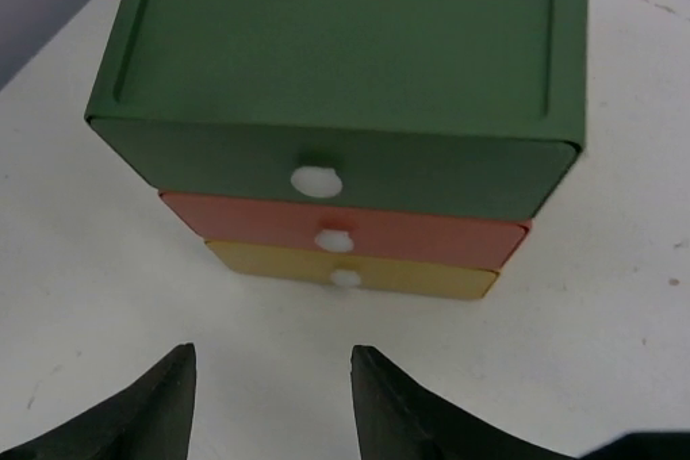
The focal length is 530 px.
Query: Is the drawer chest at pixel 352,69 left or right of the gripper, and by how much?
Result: 3.1 cm right.
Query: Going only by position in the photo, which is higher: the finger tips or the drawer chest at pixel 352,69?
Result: The drawer chest at pixel 352,69.
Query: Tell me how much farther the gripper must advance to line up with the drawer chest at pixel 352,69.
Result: Roughly 10.6 cm.
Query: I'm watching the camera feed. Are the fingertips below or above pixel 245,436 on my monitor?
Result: Above.
